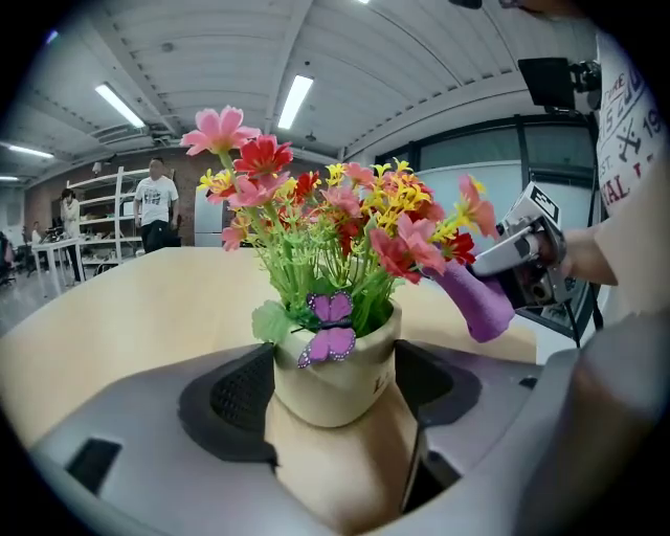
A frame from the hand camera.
What's the 3D distance the surface at 285,123 to the surface at 387,161? Report lengths in m. Round it. Answer in JSON.
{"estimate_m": 2.1}
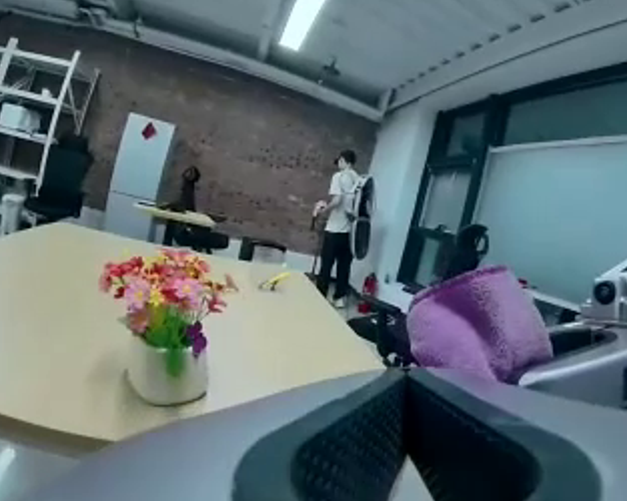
What's the 3D distance the cloth at 473,325 to the surface at 307,281? Report lengths in m. Round it. Answer in JSON.
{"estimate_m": 1.1}
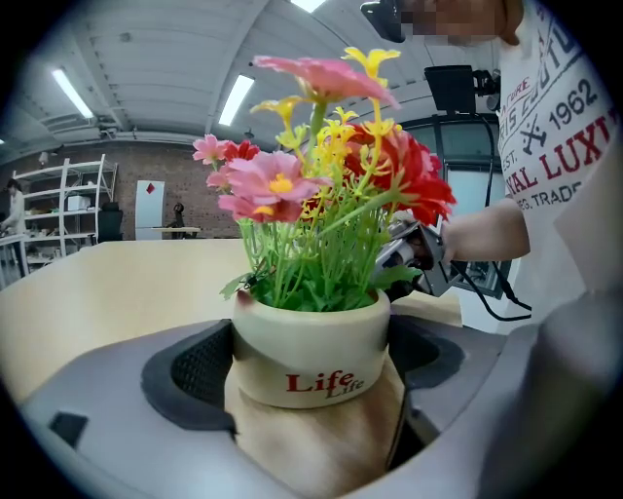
What's the 3D distance the surface at 204,177 to the surface at 186,183? Report lengths in m. Round it. Answer in JSON.
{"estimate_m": 0.4}
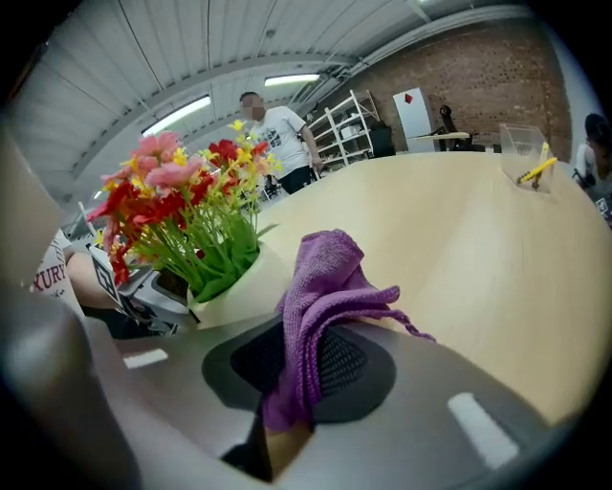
What's the 3D distance the surface at 331,163 to the surface at 389,137? Report lengths in m. Round it. Answer in JSON.
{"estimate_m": 2.5}
